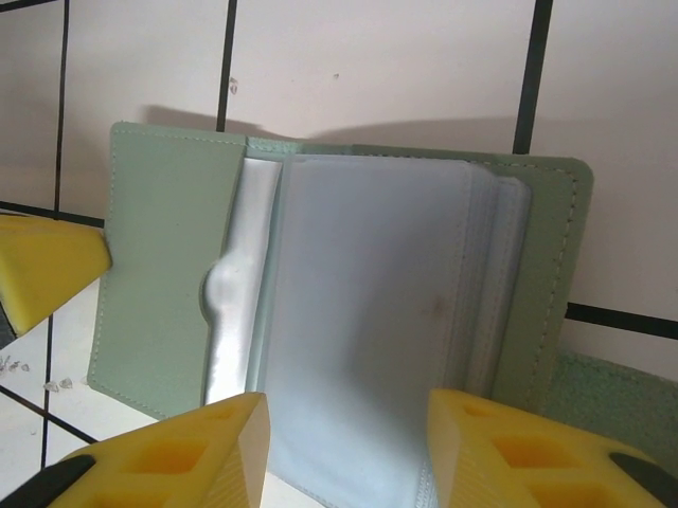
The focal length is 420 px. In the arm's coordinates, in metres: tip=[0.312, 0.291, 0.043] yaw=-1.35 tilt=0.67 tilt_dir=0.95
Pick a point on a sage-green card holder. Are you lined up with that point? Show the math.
Sage-green card holder: pixel (175, 175)
Where the gripper would land if lowered vertically: (366, 399)
Offset right in the picture ≈ -0.072 m
Offset up in the picture ≈ 0.064 m
Picture right, in the arm's axes = (cos(yaw), sin(yaw)) = (cos(-1.35), sin(-1.35)) = (0.219, -0.976)
Picture up, in the arm's axes = (-sin(yaw), cos(yaw)) = (0.976, 0.219)
Move = offset right × picture right + offset up × picture up = -0.072 × (0.219, -0.976) + 0.064 × (0.976, 0.219) = (0.047, 0.084) m
Goal = tip + move = (0.312, 0.291) + (0.047, 0.084) = (0.359, 0.375) m
Length of the move = √(0.047² + 0.084²) = 0.096 m
Lined up (within 0.02 m)? 0.096 ≥ 0.02, so no
